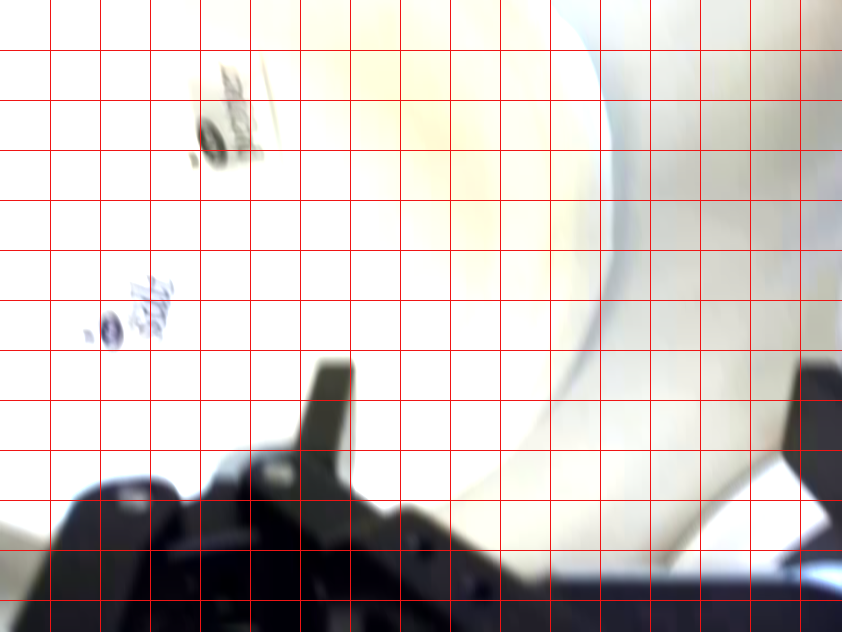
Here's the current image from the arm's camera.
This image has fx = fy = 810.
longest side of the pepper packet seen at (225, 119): 4 centimeters
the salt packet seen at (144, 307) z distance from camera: 24 centimeters
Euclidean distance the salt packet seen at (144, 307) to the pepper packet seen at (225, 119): 6 centimeters
